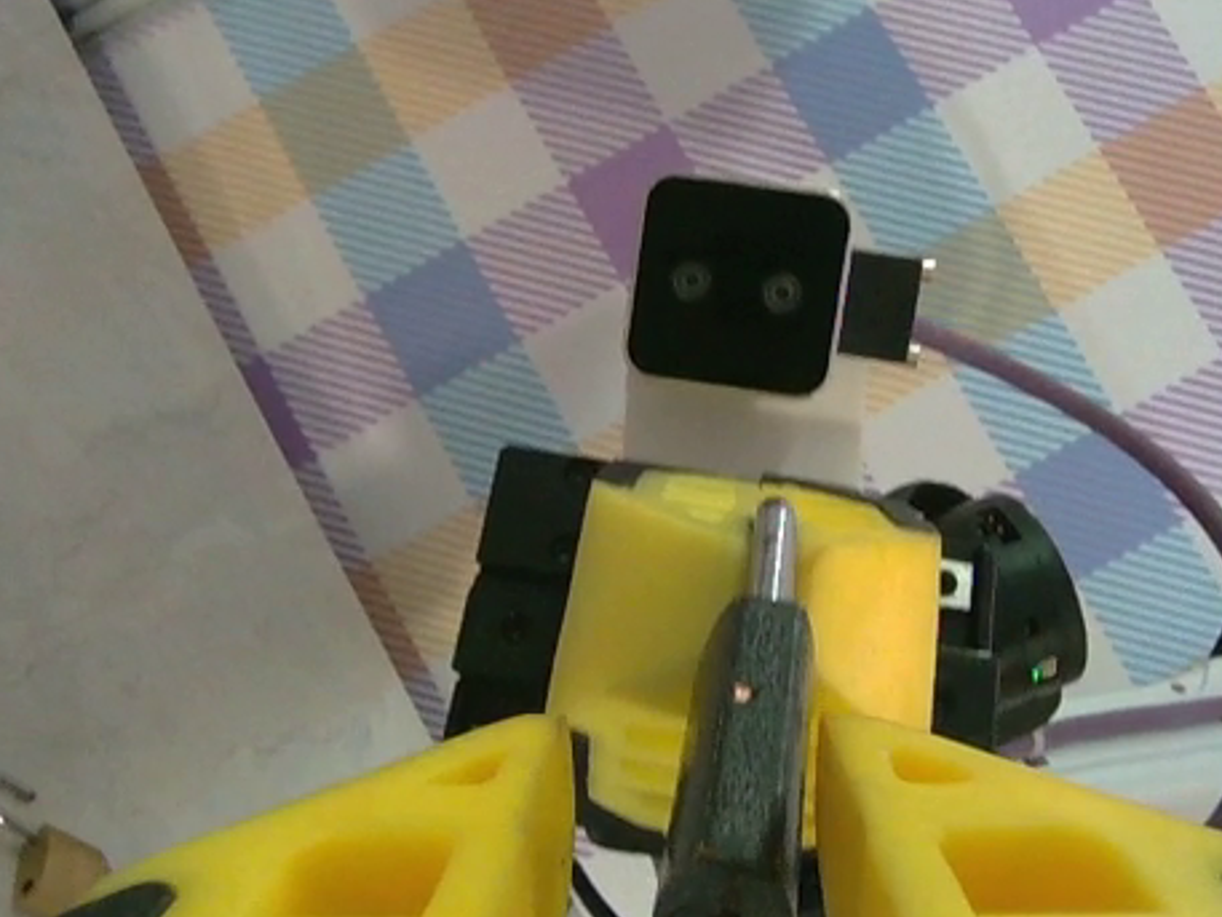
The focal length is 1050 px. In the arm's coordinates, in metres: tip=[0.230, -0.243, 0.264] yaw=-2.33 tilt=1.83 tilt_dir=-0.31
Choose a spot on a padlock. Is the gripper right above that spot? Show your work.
Padlock: at (30, 862)
Going straight down, the gripper lands at: (694, 772)
Offset right in the picture ≈ -0.020 m
Offset up in the picture ≈ 0.243 m (measured parallel to the ground, though from here the point appears below the landing spot)
Picture right, in the arm's axes = (cos(yaw), sin(yaw)) = (cos(-2.33), sin(-2.33)) = (-0.688, -0.725)
Picture up, in the arm's axes = (-sin(yaw), cos(yaw)) = (0.725, -0.688)
Move = offset right · picture right + offset up · picture up = -0.020 · (-0.688, -0.725) + 0.243 · (0.725, -0.688) = (0.190, -0.153) m
Goal = tip + move = (0.230, -0.243) + (0.190, -0.153) = (0.420, -0.396) m
Distance to move = √(0.190² + (-0.153)²) = 0.244 m
Lined up (within 0.02 m)? 0.244 ≥ 0.02, so no
